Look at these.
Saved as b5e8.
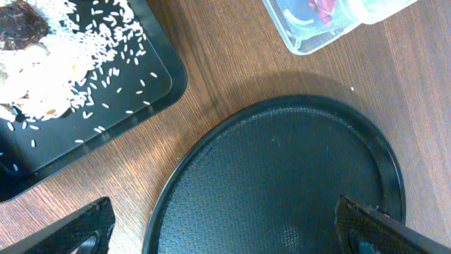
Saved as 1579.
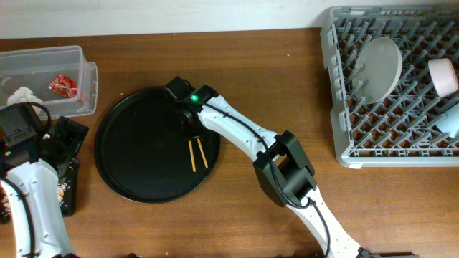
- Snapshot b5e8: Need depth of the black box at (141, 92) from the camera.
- ~225 mm
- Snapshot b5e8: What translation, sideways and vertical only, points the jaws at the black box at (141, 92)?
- 83 mm to the left and 4 mm up
